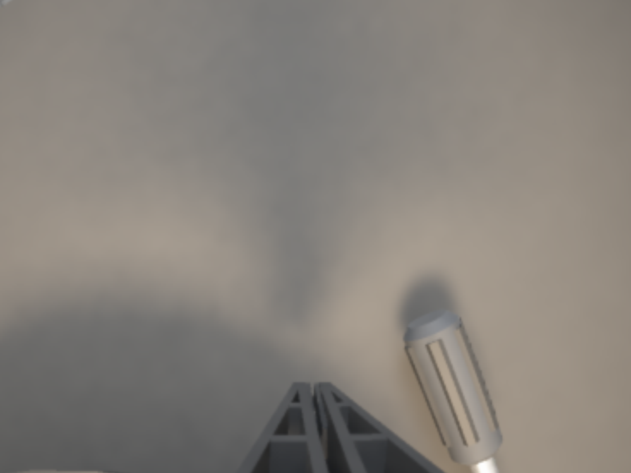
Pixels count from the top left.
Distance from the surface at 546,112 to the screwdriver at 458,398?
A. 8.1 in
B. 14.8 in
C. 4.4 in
C.

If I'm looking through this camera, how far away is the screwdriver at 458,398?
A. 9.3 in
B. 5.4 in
B.

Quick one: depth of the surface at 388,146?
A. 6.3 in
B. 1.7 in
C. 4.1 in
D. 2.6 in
A.

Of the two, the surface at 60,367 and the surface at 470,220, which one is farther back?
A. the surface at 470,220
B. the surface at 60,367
A.

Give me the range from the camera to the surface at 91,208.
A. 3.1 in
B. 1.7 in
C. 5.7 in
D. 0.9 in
C.

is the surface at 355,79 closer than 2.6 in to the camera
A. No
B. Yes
A.

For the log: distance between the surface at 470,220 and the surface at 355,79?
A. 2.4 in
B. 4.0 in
A.

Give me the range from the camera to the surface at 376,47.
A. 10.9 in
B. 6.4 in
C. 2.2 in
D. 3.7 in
B.

